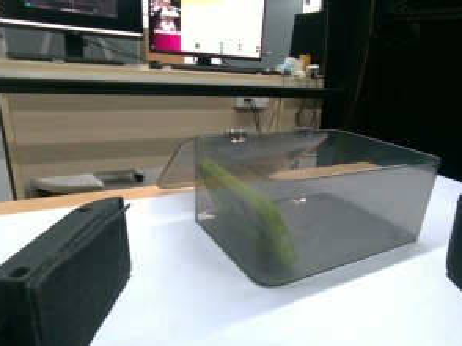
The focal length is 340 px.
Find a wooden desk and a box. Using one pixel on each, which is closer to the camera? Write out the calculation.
Wooden desk: pixel (112, 125), depth ≈ 137.7 cm
Box: pixel (355, 195), depth ≈ 30.5 cm
Depths: 30.5 < 137.7
Answer: box
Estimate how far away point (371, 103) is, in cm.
157.7
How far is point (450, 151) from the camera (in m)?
1.405
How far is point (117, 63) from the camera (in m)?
1.514
